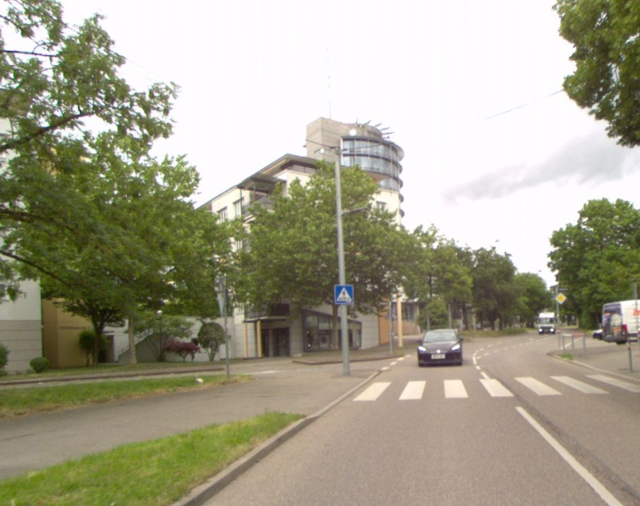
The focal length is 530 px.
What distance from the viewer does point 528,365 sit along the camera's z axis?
18427 millimetres

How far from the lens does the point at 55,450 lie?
7.98m

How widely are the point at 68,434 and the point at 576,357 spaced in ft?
58.7

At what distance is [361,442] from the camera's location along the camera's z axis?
7.48m

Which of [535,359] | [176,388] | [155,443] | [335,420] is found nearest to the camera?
[155,443]

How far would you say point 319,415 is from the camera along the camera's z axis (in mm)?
10117

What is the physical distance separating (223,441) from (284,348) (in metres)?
37.8

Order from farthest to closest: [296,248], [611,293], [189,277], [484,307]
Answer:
[484,307]
[611,293]
[296,248]
[189,277]

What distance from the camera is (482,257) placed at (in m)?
65.8

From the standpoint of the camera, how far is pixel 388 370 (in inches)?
792

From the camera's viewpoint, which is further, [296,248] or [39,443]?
[296,248]

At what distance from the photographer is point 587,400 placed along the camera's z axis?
32.1 feet

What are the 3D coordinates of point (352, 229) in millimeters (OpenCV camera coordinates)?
(2408, -1472, 34728)

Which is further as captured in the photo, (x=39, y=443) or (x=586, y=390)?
(x=586, y=390)

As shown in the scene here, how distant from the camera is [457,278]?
167ft

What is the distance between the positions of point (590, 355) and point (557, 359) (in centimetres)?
138

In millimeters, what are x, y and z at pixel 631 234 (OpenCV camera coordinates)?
(31899, -2154, 49960)

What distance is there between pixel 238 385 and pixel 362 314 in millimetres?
33713

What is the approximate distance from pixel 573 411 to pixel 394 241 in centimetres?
2553

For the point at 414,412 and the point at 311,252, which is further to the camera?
the point at 311,252

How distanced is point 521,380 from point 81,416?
10.6 meters

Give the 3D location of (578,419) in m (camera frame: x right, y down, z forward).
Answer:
(4.29, 2.72, 7.88)

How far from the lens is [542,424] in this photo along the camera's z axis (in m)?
7.75
